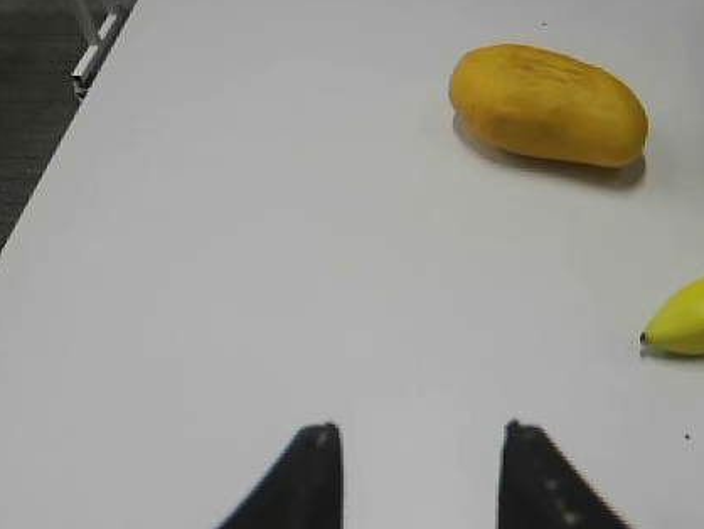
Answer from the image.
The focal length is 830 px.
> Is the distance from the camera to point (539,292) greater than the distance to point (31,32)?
nope
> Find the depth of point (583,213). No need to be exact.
421 mm
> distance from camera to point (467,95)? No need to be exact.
431 mm
